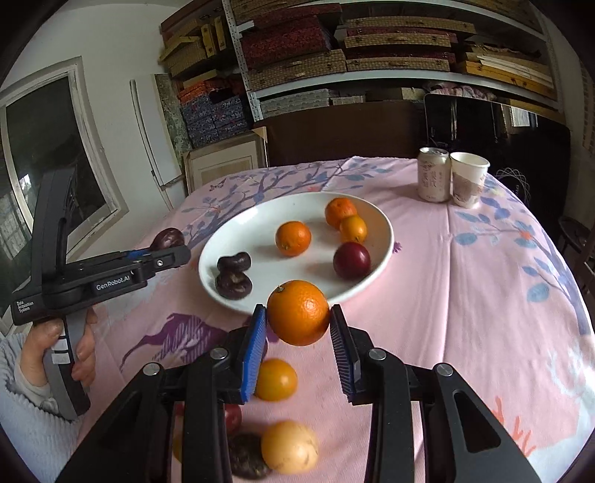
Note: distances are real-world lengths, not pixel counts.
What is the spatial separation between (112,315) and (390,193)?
1.797ft

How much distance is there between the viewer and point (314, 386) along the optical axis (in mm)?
169

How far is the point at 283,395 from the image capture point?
0.151m

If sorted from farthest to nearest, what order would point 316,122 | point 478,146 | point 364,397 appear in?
point 316,122 → point 478,146 → point 364,397

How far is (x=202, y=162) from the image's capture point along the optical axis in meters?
1.310

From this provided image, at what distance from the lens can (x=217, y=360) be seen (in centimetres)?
7.3

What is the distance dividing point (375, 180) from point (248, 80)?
106.5cm

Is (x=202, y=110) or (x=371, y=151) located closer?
(x=371, y=151)

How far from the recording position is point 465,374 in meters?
0.133

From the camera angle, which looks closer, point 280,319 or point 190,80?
point 280,319

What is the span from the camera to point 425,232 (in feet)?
0.954

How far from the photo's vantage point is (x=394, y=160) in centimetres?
52.4

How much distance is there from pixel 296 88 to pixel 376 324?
1214 millimetres

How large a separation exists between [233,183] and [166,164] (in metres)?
1.047

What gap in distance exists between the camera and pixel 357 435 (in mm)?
126

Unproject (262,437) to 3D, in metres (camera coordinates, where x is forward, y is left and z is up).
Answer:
(0.116, 0.025, -0.123)

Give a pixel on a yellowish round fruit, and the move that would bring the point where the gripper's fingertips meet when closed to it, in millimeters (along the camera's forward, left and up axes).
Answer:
(289, 447), offset (-24, 7, -85)

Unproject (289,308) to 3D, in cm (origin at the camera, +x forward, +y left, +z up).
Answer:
(11.4, 0.5, -2.8)
